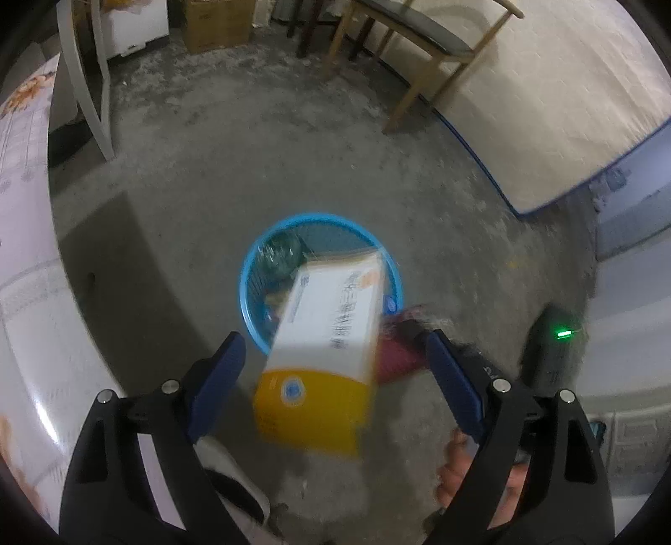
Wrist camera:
Query: Which of the point at (x=501, y=251) and the point at (x=140, y=323) is at the greater distance from the camera?
Result: the point at (x=501, y=251)
Query: ok so the point at (x=434, y=391) and the point at (x=471, y=140), which one is further away from the camera in this shot
Result: the point at (x=471, y=140)
Query: Give me the direct distance from the point at (x=471, y=140) to the point at (x=278, y=216). Measure in millimetres. No need to be exact.
Result: 940 mm
Query: Find the depth of the point at (x=278, y=216). Measure in millimetres. No need to be exact.
Result: 621 mm
Query: Would the point at (x=377, y=77) be farther from the viewpoint than the point at (x=481, y=288)?
Result: yes
